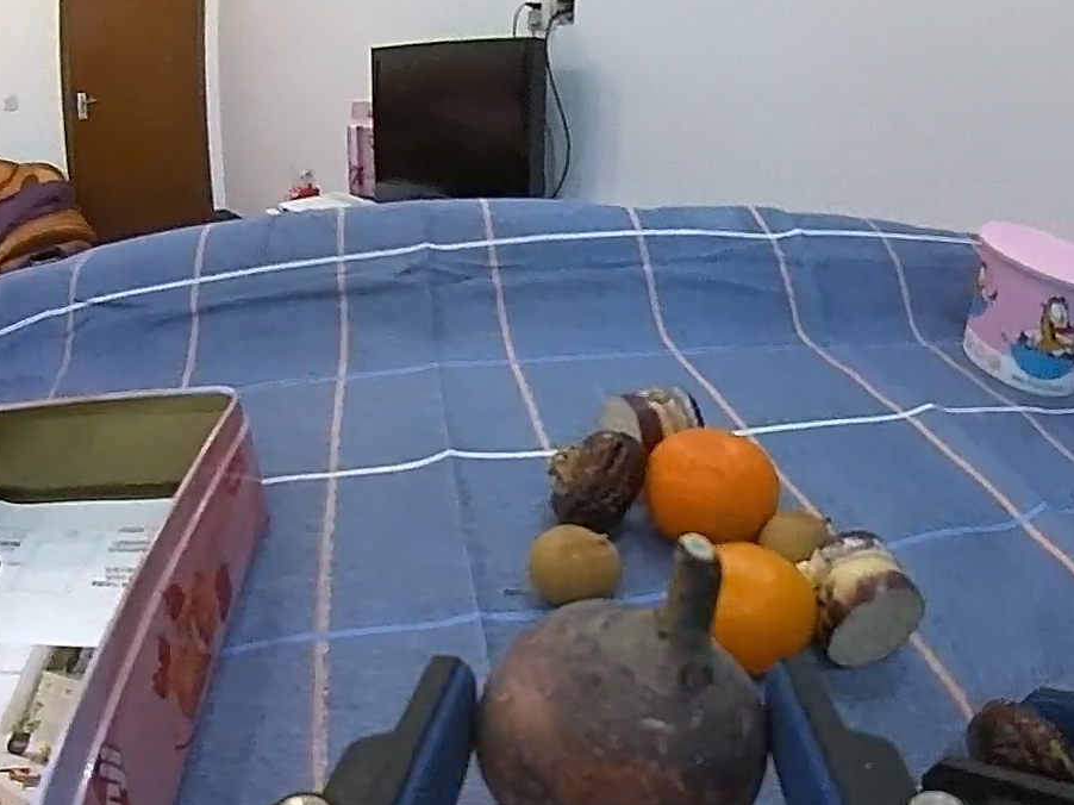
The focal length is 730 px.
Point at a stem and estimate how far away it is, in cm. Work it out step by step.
Location: (688, 606)
Opposite edges: (679, 643), (702, 537)
Size in the image = sqrt((702 - 679)**2 + (643 - 537)**2) = 108 px
Real size ~ 1.7 cm
Depth = focal length * real size / size in the image = 730 * 1.7 / 108 = 11.5 cm
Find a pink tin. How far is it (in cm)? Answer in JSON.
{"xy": [1046, 294], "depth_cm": 36.3}
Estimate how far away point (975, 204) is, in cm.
100.2
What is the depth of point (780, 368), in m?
0.385
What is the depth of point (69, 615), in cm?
19.0
